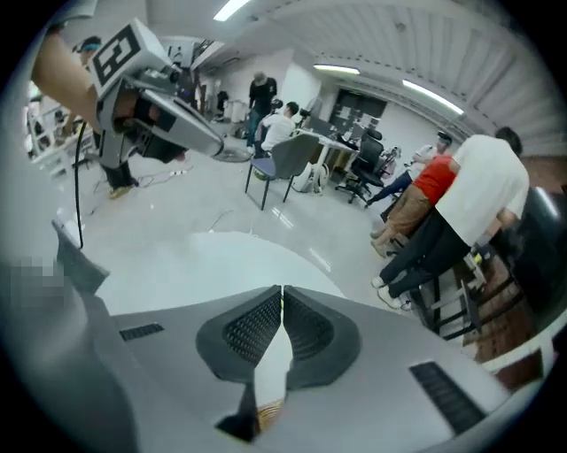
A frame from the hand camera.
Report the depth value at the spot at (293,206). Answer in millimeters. 1637 mm
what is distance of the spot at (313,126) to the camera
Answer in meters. 1.919 m
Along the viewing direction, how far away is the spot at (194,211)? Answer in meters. 1.148 m
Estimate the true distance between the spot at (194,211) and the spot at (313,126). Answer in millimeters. 2179 mm
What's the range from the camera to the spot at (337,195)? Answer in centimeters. 224.3 cm
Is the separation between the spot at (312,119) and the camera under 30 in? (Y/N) N
